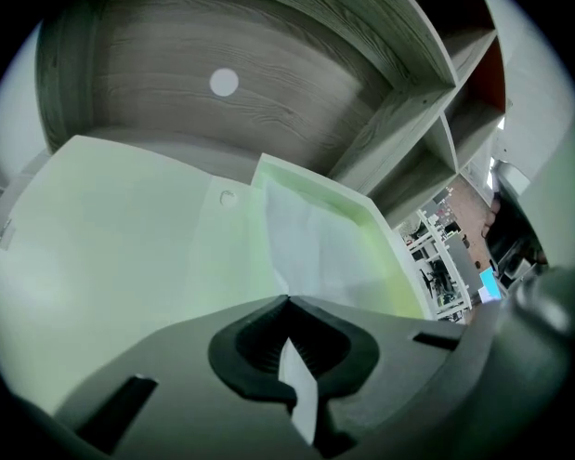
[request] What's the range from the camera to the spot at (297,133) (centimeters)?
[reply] Approximately 26.4 centimeters.
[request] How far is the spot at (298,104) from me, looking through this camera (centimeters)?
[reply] Approximately 21.5 centimeters.
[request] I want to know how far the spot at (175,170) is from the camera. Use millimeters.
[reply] Approximately 145 millimeters.
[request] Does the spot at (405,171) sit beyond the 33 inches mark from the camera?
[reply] No.
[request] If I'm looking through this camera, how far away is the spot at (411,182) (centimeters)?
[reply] Approximately 36.3 centimeters.
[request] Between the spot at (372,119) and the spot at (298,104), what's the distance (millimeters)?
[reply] Approximately 171 millimeters.
